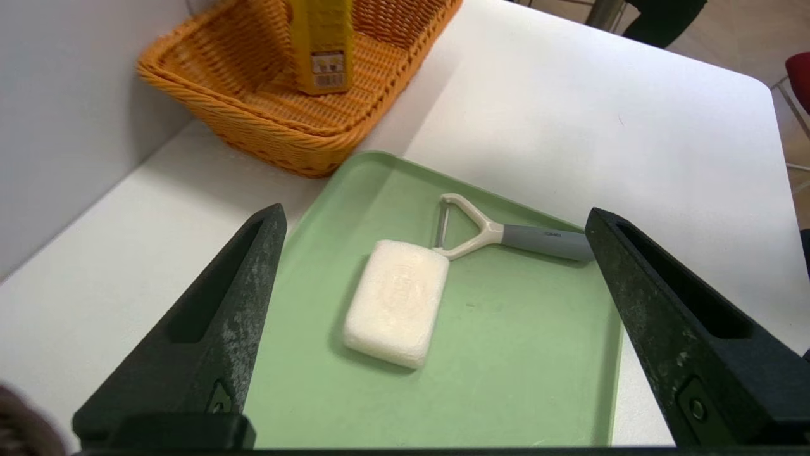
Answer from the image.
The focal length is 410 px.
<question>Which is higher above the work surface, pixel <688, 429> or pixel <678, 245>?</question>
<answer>Pixel <688, 429></answer>
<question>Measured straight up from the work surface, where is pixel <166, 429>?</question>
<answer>0.224 m</answer>
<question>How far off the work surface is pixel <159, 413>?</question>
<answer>0.223 m</answer>
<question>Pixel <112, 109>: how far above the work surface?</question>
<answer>0.063 m</answer>
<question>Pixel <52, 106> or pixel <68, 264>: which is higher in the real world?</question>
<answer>Pixel <52, 106></answer>
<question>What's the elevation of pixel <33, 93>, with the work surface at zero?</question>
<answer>0.100 m</answer>
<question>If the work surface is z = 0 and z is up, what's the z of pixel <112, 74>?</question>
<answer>0.086 m</answer>
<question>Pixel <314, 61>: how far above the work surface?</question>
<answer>0.053 m</answer>
